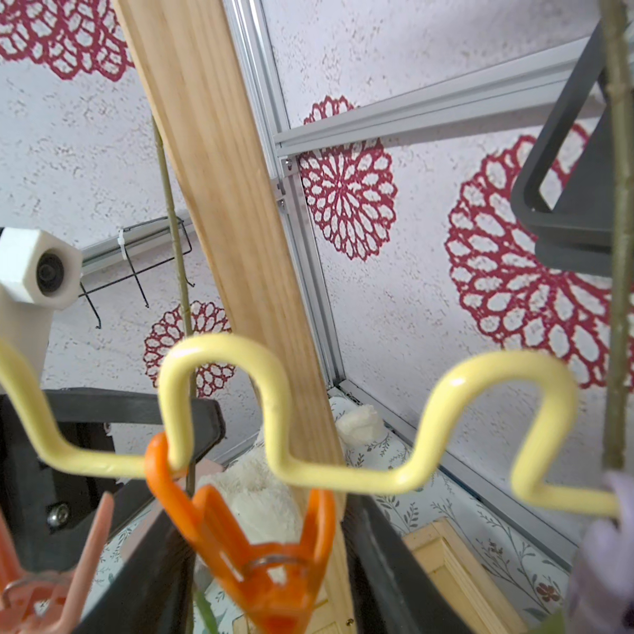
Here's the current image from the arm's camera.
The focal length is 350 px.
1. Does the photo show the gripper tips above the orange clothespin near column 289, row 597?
yes
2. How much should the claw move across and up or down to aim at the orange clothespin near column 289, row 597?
right: 4 mm and down: 4 mm
